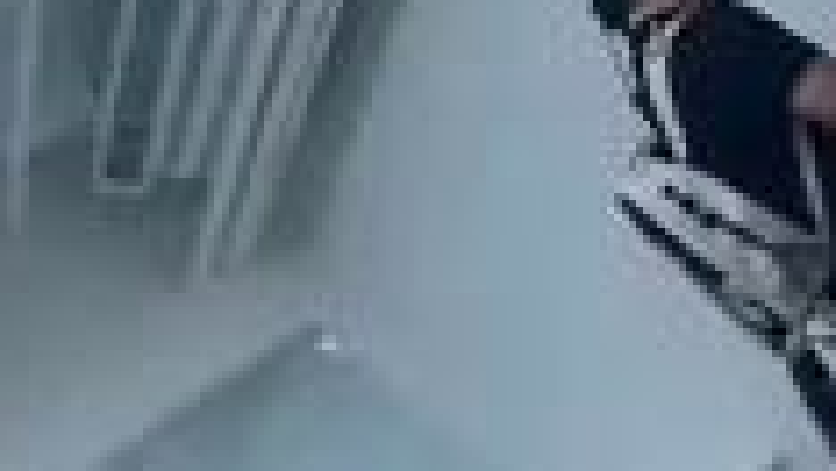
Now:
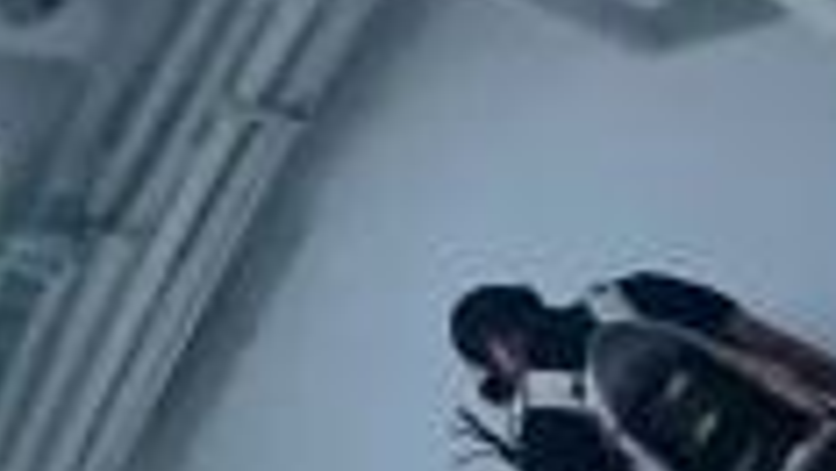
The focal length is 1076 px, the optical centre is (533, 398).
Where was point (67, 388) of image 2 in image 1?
[227, 72]
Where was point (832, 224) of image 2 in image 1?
out of view
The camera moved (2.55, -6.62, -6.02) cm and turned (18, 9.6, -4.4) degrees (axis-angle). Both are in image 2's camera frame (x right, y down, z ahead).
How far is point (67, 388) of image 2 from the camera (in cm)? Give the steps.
Same point in image 1: (227, 72)
Lens distortion: too large to triangulate
Depth ≈ 339.9 cm
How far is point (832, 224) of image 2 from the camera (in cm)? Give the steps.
Same point in image 1: out of view, so can't triangulate
Depth ≈ 286.4 cm
